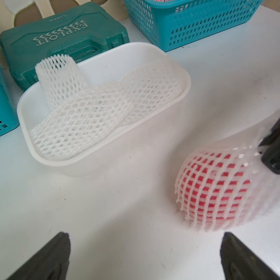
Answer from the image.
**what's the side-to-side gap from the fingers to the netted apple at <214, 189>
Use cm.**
6.4 centimeters to the right

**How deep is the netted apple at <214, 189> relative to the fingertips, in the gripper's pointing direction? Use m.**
0.059 meters

